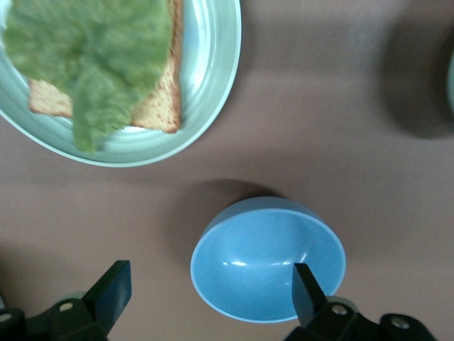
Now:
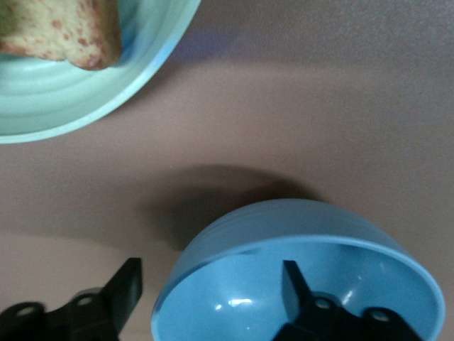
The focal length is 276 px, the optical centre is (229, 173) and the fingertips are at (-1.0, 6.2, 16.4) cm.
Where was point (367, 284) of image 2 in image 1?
[312, 250]
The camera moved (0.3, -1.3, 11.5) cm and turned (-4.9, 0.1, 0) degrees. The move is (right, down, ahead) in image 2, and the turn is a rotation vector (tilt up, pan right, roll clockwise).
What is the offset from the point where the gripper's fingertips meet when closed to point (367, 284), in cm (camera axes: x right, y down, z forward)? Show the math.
Match in image 1: (312, 250)
Lens distortion: small
Without the rotation = (312, 250) rotated by (4.9, -0.1, 0) degrees = (310, 225)
Disparity in y = 225 - 284 = -59 px
Pixels from centre = 225 - 173 = 52 px
Depth = (focal length × move down - pixels from centre × move ahead) / disparity = (276 × (-1.3) - 52 × 11.5) / (-59) = (-358.8 - 598) / (-59) = -956.8 / (-59) = 16.2 cm
Right of the camera = (x - centre x) × depth / focal length = (367 - 229) × 16.2 / 276 = 8.1 cm
Down from the camera = (y - centre y) × depth / focal length = (284 - 173) × 16.2 / 276 = 6.5 cm
Offset = (right, down, depth) - fingertips = (8.1, 6.5, 16.2) - (-1.0, 6.2, 16.4) = (9.1, 0.3, -0.2) cm
Between the fingers? no
